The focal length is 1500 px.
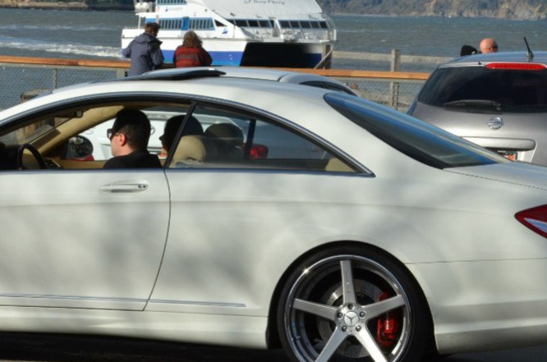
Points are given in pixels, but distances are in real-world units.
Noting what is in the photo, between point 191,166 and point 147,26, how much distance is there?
12.9 meters

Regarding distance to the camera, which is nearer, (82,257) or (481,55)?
(82,257)

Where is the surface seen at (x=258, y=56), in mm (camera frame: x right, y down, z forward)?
(-687, -5646, 67993)

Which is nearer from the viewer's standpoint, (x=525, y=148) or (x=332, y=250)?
(x=332, y=250)

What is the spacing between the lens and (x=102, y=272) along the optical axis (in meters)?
7.04

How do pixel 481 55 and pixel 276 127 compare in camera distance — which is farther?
pixel 481 55

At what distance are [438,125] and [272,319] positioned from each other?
4.13 m

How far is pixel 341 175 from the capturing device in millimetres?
6887

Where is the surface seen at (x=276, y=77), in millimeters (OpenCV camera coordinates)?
(15, -564, 8194)

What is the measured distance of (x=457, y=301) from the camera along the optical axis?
21.9 feet

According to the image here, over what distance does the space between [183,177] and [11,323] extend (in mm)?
1088

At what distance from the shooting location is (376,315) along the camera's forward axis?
6.75 metres

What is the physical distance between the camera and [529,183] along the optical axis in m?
6.85

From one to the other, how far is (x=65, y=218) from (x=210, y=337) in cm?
90

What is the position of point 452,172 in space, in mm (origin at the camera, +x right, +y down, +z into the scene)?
(806, -37, 6864)

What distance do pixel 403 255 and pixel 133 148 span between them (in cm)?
153

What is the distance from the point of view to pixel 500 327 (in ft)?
21.9

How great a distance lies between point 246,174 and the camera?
699 cm

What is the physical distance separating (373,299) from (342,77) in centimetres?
1727

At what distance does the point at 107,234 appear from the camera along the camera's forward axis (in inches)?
276

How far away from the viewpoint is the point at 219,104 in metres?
7.18
